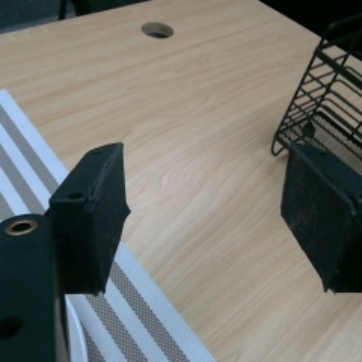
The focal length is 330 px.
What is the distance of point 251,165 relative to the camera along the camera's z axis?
0.356 m

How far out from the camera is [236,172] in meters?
0.346

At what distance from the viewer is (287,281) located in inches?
10.96

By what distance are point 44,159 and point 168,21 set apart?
33.0 centimetres

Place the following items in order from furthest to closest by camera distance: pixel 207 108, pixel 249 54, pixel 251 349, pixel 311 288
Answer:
pixel 249 54, pixel 207 108, pixel 311 288, pixel 251 349

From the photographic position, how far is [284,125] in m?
0.372

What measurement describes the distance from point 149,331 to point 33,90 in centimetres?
29.5

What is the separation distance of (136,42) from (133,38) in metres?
0.012

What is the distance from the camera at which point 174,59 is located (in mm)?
460

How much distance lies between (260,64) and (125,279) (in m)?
0.374

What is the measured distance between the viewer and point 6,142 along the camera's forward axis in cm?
32.9

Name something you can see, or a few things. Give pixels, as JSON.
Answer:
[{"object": "black wire basket", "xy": [349, 84]}]

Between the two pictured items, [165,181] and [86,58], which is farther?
[86,58]

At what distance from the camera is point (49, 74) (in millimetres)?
403

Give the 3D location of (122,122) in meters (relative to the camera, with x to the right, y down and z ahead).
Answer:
(-0.065, -0.065, 0.368)

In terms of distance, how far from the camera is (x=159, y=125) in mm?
373

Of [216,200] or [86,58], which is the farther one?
[86,58]

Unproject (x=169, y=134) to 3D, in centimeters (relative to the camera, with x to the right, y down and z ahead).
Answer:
(-1.3, -5.1, 36.7)
